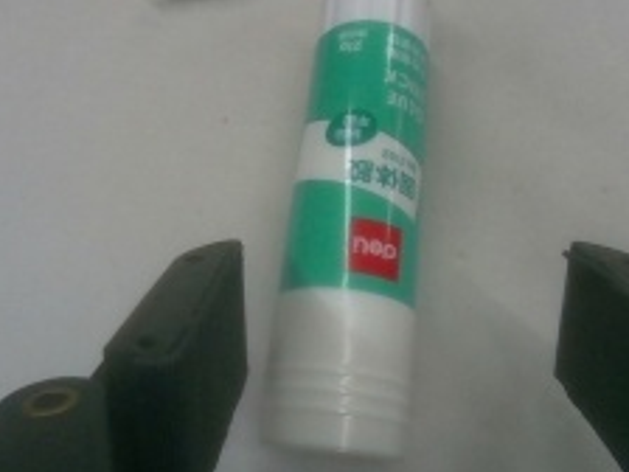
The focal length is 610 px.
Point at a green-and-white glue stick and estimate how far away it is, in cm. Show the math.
Location: (355, 200)
Endpoints: (293, 204), (416, 217)
Size in pixels = √((416 − 293)² + (217 − 204)²) = 124 px
True size ≈ 2.2 cm
Distance = focal length × true size ÷ size in pixels = 610 × 2.2 ÷ 124 = 10.8 cm
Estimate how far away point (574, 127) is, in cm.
13.7
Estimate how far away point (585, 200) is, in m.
0.130
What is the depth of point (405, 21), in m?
0.121
